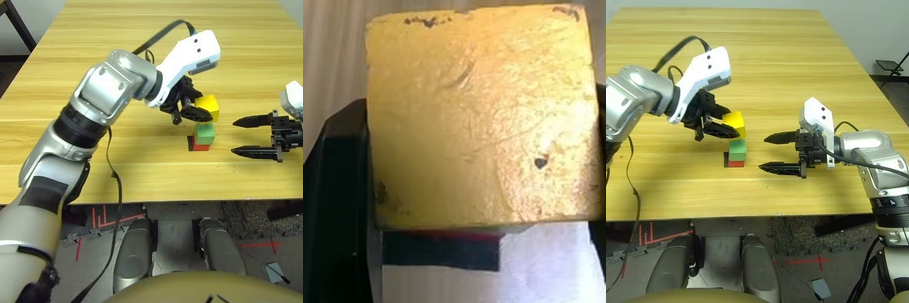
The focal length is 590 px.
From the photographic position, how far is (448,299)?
24.6cm

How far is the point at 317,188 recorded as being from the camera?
9.5cm

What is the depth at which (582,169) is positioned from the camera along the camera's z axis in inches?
4.37

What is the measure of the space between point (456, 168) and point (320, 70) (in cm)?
17.0

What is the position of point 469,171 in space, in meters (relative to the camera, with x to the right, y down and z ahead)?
(0.003, 0.003, 0.111)

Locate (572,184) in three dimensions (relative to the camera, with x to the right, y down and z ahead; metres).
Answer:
(0.021, 0.006, 0.111)

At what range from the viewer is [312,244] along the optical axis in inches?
3.38

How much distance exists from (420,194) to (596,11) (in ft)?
0.631

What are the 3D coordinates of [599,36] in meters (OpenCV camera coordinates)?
(0.065, -0.053, 0.272)

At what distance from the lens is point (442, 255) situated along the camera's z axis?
250 mm

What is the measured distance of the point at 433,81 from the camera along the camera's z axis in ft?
0.358

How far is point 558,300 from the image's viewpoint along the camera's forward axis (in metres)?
0.247

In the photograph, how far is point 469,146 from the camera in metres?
0.110

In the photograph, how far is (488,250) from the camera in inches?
9.88
